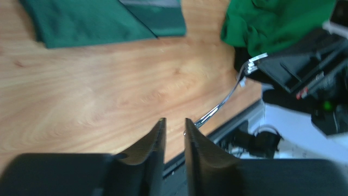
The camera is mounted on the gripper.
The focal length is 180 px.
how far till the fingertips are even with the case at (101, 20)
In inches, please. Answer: 6.0 inches.
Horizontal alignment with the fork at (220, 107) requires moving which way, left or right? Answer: Right.
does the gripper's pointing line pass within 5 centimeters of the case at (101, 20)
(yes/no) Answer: No.
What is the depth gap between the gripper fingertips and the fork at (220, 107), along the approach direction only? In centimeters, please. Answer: 25.1 centimeters.
